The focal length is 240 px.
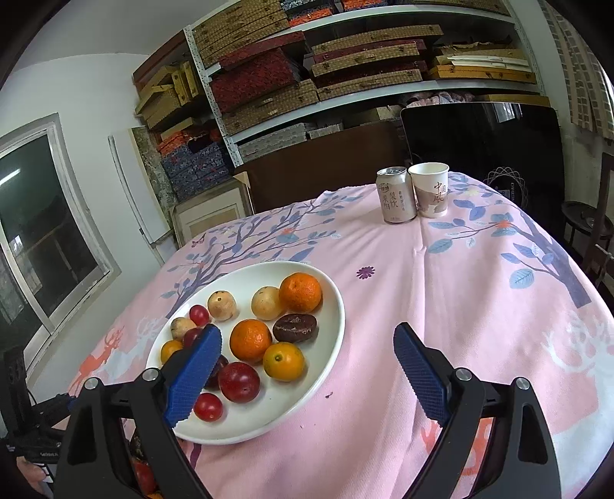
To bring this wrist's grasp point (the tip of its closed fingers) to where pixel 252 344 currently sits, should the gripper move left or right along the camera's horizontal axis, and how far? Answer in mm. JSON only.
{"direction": "left", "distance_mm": 55}

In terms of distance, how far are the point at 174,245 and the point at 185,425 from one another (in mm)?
1607

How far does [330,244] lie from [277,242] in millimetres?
131

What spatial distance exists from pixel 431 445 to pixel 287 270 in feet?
0.87

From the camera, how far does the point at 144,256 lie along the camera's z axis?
1.26 meters

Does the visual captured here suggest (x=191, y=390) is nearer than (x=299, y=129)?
Yes

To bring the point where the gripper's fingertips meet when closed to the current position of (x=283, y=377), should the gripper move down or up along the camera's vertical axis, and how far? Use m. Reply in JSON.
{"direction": "down", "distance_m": 0.061}

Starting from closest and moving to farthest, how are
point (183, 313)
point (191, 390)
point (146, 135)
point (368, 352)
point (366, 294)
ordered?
point (191, 390)
point (368, 352)
point (366, 294)
point (183, 313)
point (146, 135)

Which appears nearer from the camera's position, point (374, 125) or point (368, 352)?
point (368, 352)

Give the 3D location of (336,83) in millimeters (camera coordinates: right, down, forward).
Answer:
(136, -871, 911)

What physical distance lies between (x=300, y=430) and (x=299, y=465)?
0.105 feet

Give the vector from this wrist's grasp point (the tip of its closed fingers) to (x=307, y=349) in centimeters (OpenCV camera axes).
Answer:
(-0.2, 5.0, 9.3)

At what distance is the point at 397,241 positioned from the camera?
0.34 m

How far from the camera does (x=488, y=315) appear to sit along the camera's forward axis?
169mm

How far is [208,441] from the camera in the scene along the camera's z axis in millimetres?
132

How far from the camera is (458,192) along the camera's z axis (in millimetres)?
394

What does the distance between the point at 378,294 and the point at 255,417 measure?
0.19m

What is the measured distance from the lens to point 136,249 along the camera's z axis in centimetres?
120.5

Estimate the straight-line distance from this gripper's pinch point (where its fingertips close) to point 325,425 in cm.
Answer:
9.9

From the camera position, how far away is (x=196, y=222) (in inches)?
53.93

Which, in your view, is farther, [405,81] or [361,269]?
[405,81]

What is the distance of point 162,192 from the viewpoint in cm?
140.3

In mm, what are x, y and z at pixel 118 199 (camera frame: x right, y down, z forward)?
(-1181, -390, 1082)

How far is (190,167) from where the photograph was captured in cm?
136.3

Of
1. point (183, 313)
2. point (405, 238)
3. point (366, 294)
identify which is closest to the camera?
point (366, 294)

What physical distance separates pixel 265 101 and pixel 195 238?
79.4 cm

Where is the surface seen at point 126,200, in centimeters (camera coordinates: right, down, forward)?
(-115.8, -38.7, 113.4)
